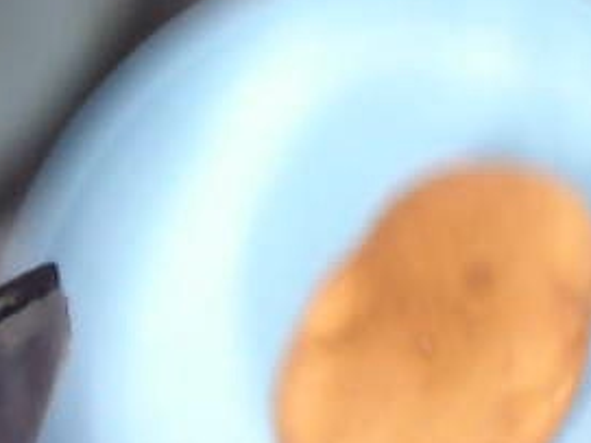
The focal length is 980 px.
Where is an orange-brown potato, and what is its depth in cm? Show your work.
Position in the image: (437, 354)
Edge pixels: (310, 303), (550, 437)
Span in the image = √((550 - 310)² + (437 - 303)²) = 275 px
True span ≈ 5.7 cm
Distance from the camera = focal length × true span / span in the image = 980 × 5.7 / 275 = 20.3 cm
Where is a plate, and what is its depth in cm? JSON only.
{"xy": [245, 149], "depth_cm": 26.6}
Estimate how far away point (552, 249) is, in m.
0.204
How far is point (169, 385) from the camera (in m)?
0.248
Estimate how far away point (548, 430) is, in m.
0.203
